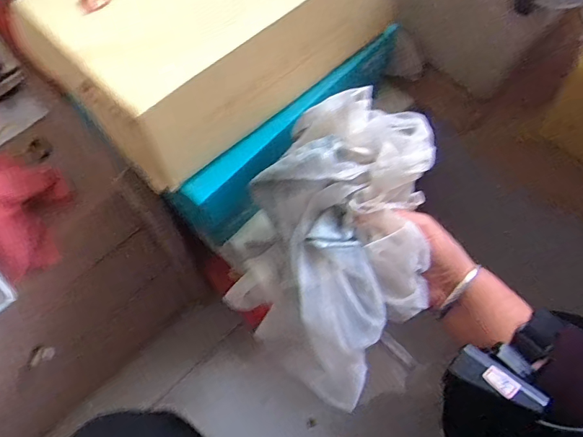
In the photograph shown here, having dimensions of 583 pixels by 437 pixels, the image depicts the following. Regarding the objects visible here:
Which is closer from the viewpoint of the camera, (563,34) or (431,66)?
(563,34)

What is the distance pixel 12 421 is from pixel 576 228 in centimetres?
82.3

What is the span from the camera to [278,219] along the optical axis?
1.354 ft

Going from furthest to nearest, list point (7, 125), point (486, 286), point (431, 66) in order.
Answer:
point (431, 66) > point (7, 125) > point (486, 286)

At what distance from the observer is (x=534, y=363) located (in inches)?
14.10

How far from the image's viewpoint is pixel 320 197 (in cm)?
39.7

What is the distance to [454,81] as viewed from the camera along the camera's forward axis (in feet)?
1.996

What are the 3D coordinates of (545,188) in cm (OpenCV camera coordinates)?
(33.7, -4.0, 60.4)

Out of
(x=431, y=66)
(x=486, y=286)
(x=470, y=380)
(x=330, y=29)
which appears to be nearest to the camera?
(x=470, y=380)

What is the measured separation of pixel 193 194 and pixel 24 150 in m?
0.236

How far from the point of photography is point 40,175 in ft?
1.574

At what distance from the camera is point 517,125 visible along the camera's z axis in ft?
1.905

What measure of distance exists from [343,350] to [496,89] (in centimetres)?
41.1

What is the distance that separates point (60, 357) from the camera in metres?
0.685

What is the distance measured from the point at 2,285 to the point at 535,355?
397 mm

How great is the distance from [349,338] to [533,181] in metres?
0.408

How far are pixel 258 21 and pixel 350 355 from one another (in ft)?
0.923

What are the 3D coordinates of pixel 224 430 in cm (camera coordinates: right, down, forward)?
(-11.6, 37.1, 79.4)

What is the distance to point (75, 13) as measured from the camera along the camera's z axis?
0.398 metres

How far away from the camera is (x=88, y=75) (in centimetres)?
35.8

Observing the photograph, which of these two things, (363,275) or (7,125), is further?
(7,125)

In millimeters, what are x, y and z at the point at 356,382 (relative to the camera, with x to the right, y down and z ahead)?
(51, 129, 356)

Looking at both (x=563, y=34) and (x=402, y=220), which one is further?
(x=563, y=34)
